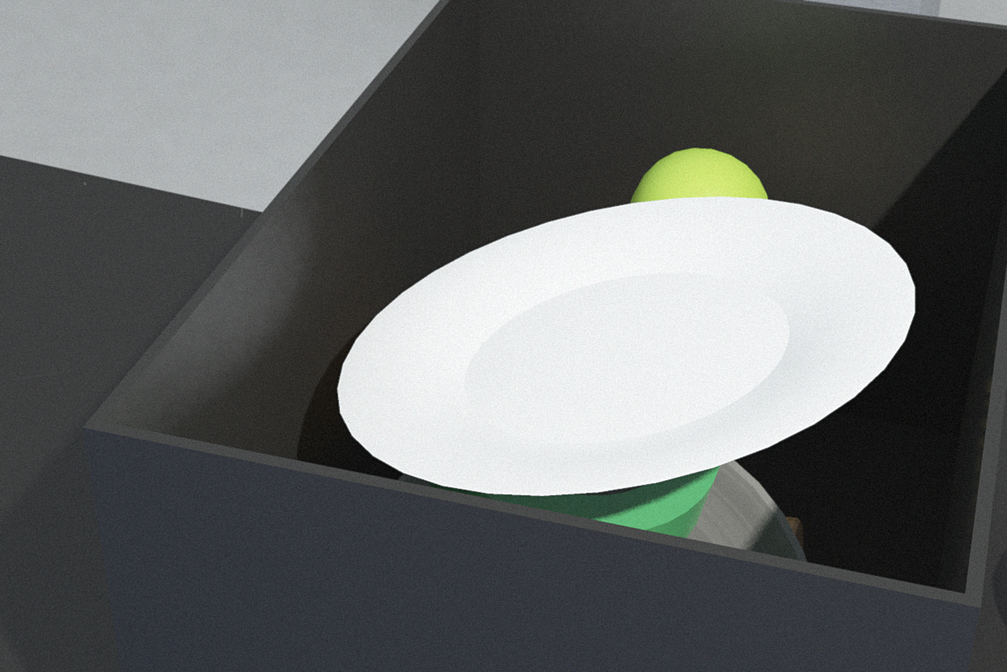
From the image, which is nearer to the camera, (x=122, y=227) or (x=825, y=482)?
(x=825, y=482)

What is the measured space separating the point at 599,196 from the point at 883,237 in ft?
0.453

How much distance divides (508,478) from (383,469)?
0.814ft

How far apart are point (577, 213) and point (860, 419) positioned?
17.7cm

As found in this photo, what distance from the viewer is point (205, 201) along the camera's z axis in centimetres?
107.4

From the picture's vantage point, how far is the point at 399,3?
3403 millimetres

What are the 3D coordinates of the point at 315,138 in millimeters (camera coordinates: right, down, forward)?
(-313, -330, 2940)

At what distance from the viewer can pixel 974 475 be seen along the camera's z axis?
21.78 inches

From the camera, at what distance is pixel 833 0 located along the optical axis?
280.3 cm

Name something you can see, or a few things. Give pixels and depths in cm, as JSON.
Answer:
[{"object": "plate", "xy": [626, 345], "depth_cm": 64.4}]

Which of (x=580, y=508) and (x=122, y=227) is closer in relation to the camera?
(x=580, y=508)

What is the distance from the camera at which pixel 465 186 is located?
85.8 centimetres

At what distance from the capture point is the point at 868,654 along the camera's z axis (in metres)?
0.478

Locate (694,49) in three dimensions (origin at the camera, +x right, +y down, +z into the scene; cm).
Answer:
(8.8, -13.1, 80.9)

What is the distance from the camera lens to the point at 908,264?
0.837m

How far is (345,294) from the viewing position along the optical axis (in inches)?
28.13

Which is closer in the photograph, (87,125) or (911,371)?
(911,371)

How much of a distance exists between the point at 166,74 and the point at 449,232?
2.399 meters
